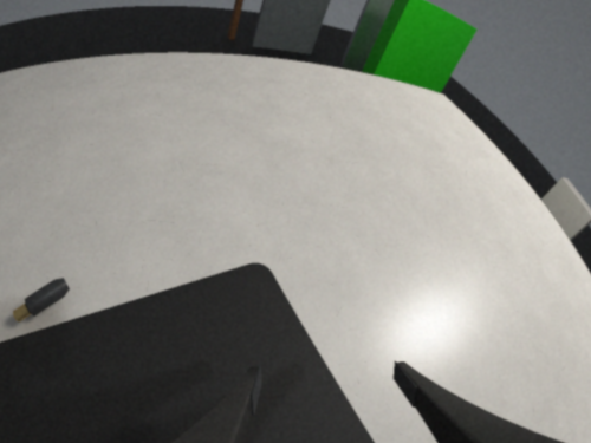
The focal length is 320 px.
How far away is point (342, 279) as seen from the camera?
27.1 centimetres

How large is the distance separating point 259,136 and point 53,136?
0.820ft

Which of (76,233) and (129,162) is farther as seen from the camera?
(129,162)

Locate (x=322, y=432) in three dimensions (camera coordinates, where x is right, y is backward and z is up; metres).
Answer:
(0.018, -0.180, -0.141)

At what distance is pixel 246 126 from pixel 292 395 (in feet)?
1.01

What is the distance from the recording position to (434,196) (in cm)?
40.6

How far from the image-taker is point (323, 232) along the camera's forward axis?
302 mm

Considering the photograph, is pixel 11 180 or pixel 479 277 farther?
pixel 479 277

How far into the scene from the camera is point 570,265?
17.20 inches

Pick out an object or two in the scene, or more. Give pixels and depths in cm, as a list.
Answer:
- plug (41, 299): 16.9 cm

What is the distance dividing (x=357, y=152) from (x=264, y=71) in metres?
0.24

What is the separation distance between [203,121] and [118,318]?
0.26 meters

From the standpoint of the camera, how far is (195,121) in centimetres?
36.5

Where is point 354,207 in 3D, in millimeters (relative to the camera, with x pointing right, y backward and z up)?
(62, -339, 16)

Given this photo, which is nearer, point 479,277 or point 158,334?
point 158,334

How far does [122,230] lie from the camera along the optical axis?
0.787ft

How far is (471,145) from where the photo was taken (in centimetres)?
59.0

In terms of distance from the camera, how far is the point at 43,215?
0.22 meters
